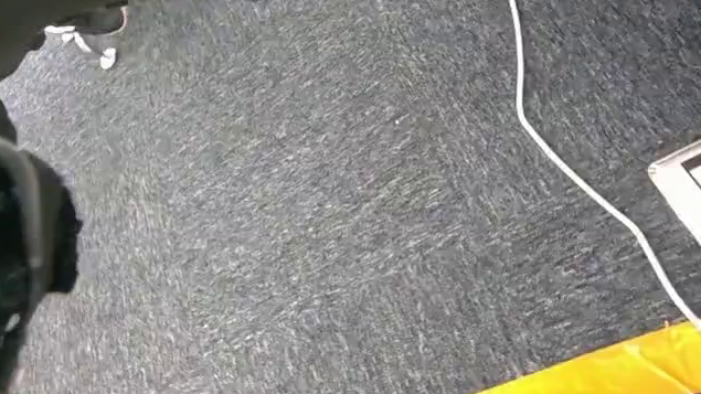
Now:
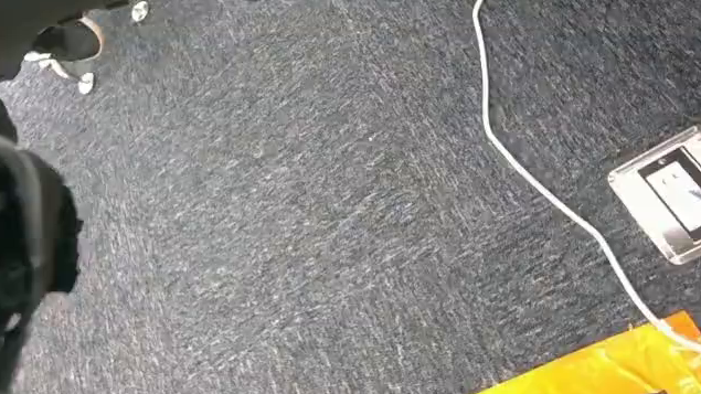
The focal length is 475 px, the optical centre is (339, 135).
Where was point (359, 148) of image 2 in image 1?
[385, 131]
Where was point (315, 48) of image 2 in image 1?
[342, 27]
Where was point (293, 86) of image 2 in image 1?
[318, 66]
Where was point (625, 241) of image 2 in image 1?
[664, 236]
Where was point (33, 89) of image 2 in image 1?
[56, 63]
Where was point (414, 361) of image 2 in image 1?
[435, 349]
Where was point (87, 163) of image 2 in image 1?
[108, 138]
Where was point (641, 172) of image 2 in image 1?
[685, 165]
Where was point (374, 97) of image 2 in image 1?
[403, 80]
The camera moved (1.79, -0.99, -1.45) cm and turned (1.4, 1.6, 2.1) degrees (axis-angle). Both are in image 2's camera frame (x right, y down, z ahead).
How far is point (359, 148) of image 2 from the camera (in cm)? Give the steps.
Match in image 1: (385, 131)
Lens distortion: small
With the camera's turn undone = (385, 131) rotated by (-1.4, -1.6, -2.1) degrees = (372, 141)
Shift in x = 372 - 359 = 13 px
Pixels from centre = 372 - 339 = 33 px
Depth = (focal length * move right - pixels from centre * move ahead) / shift = (475 * 1.79 - 33 * (-1.45)) / 13 = (850.25 - (-47.85)) / 13 = 898.1 / 13 = 69.1 cm
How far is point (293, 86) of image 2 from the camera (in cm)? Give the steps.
Match in image 1: (318, 66)
Lens distortion: small
With the camera's turn undone = (318, 66) rotated by (-1.4, -1.6, -2.1) degrees = (302, 79)
Shift in x = 302 - 293 = 9 px, too small to triangulate
Depth: about 77.4 cm
